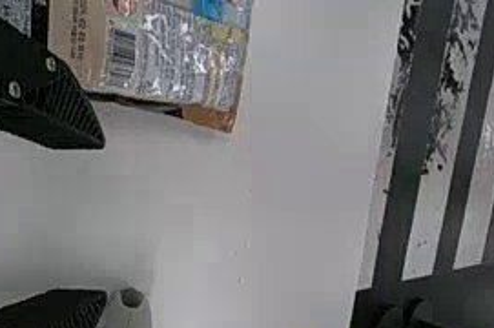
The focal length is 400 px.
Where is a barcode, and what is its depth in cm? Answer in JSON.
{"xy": [123, 39], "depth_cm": 23.5}
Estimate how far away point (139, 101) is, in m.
0.274
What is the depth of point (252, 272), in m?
0.402
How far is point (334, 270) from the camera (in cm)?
49.8
